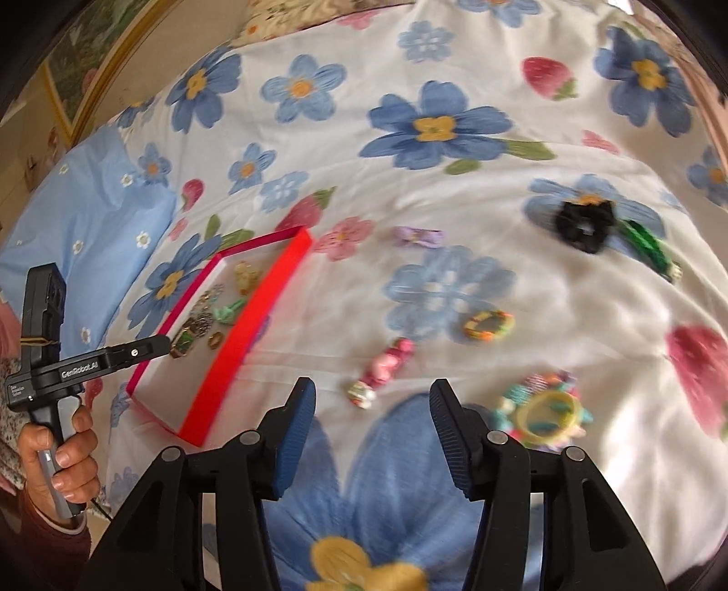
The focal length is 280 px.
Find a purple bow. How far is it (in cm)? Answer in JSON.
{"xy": [431, 238], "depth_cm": 25.1}
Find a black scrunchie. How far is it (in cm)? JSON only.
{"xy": [597, 218], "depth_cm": 18.4}
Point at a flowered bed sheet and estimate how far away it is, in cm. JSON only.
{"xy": [461, 117], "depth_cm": 40.0}
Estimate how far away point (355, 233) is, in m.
0.327
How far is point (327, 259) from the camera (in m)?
0.317
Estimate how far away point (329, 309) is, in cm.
26.0
